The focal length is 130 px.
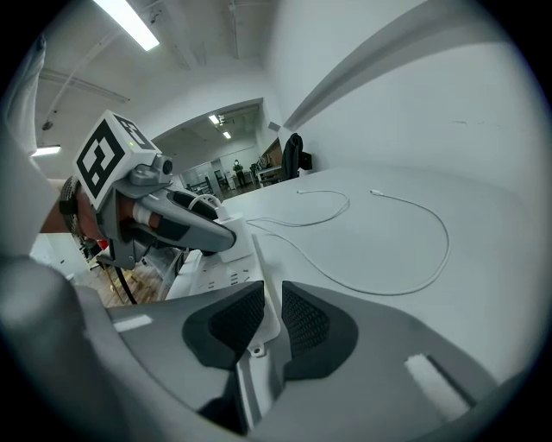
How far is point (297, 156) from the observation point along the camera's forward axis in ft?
4.740

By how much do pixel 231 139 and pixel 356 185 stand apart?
5.477m

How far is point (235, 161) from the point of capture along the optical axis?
480.8cm

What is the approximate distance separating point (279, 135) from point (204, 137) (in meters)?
3.720

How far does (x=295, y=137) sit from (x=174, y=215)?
168.5 cm

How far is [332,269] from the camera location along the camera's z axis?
0.145 metres

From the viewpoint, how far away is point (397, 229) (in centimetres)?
16.4

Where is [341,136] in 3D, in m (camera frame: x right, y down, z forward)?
(0.633, -0.810, 1.082)

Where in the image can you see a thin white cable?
(448, 243)

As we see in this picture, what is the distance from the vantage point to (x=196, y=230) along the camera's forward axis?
11.3 cm

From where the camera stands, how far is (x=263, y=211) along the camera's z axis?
402 mm

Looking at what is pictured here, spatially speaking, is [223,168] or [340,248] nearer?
[340,248]

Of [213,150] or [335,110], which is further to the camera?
[213,150]

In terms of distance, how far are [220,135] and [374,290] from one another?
19.279ft

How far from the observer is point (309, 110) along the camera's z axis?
1.388 m

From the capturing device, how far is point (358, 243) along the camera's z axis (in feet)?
0.559

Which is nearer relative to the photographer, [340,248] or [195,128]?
[340,248]

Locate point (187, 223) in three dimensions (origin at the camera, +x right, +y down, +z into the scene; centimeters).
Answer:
(-8.3, 0.4, 10.6)
